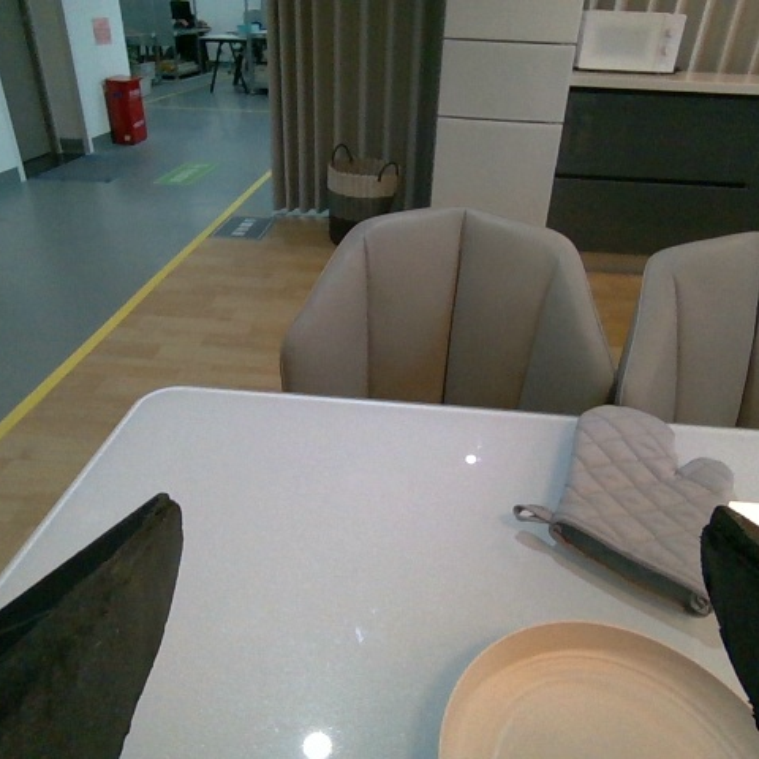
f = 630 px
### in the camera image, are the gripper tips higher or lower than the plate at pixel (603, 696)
higher

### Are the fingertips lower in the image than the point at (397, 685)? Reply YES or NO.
NO

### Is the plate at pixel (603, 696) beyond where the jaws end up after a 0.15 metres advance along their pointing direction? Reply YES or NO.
YES

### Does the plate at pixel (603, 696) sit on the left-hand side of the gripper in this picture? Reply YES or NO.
NO

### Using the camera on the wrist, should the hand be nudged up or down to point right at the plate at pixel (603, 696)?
down

